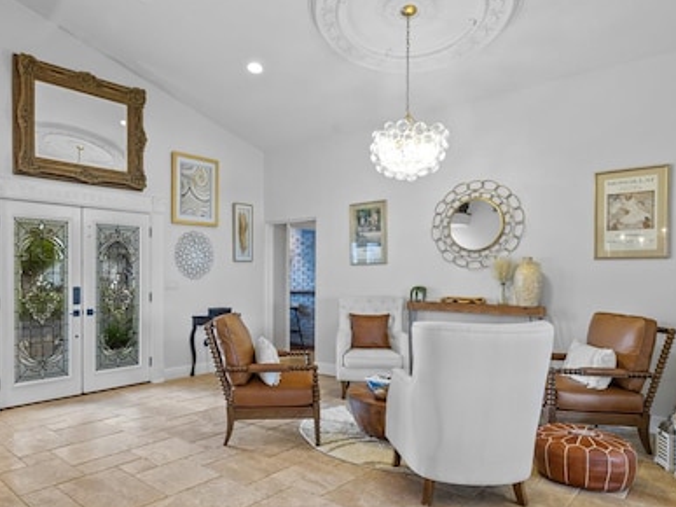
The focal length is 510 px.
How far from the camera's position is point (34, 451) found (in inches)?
136

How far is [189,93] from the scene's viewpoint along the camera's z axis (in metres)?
6.13

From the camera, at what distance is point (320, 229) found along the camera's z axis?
6945 millimetres

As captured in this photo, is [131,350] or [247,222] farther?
[247,222]

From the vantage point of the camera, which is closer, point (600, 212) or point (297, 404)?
point (297, 404)

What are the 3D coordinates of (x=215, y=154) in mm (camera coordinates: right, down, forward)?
(-1668, -1320, 6774)

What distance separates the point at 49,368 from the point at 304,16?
4.25m

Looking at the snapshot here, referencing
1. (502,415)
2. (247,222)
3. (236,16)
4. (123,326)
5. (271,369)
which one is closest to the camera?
(502,415)

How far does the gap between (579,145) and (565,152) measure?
123 millimetres

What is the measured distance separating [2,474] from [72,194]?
3.03 meters

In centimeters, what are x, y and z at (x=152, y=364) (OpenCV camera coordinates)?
(-226, 135, 588)

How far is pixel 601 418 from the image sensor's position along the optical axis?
13.4 feet

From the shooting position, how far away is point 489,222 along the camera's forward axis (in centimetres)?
567

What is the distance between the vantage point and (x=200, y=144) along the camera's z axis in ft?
21.6

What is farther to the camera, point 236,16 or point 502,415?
point 236,16

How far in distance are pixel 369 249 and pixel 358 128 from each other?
1.49 metres

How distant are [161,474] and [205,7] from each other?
13.0 feet

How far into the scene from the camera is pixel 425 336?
2850 millimetres

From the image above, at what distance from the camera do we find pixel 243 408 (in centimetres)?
376

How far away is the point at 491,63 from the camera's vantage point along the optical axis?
5.14m

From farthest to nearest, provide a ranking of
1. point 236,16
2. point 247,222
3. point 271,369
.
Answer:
point 247,222 > point 236,16 > point 271,369

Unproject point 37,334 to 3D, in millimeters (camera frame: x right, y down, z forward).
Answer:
(-3104, 836, 4825)

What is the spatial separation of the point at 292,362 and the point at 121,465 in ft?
4.89
